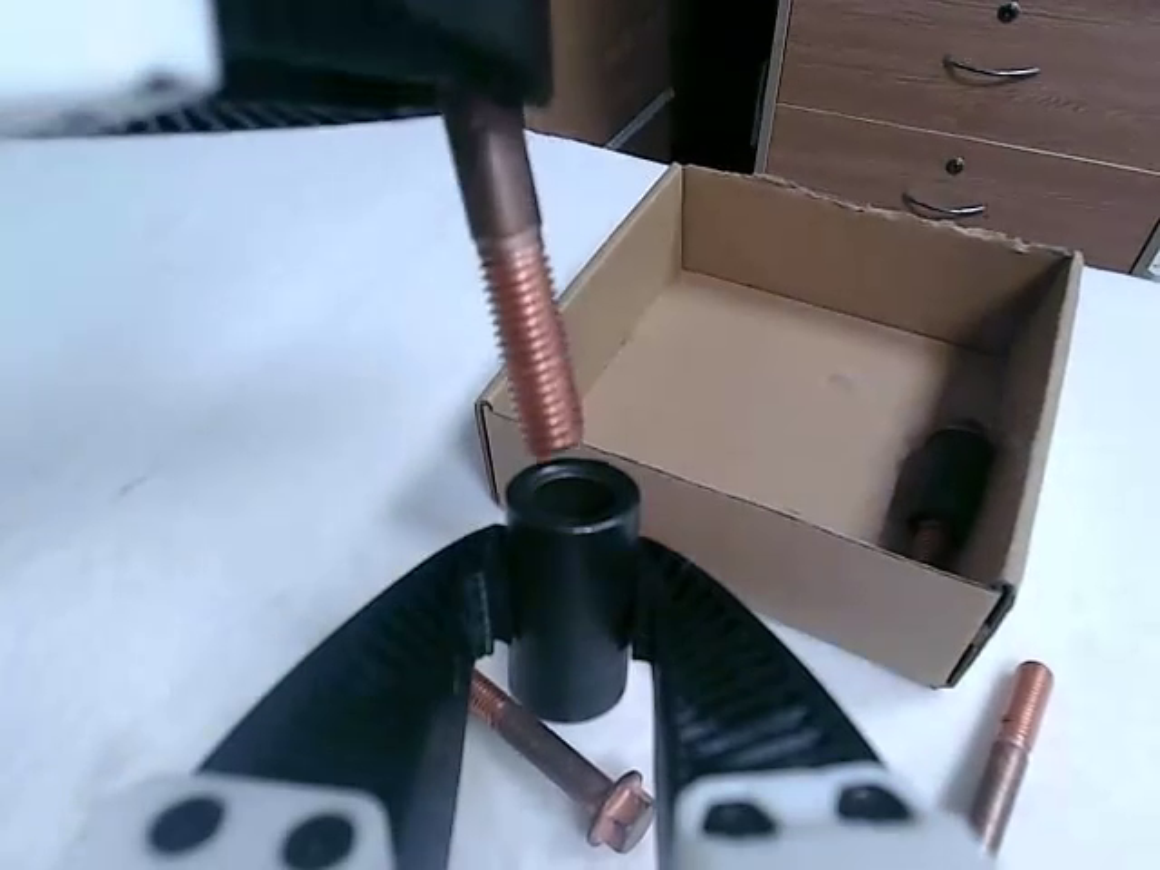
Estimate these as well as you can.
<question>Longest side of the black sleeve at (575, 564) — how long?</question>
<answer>4 centimeters</answer>
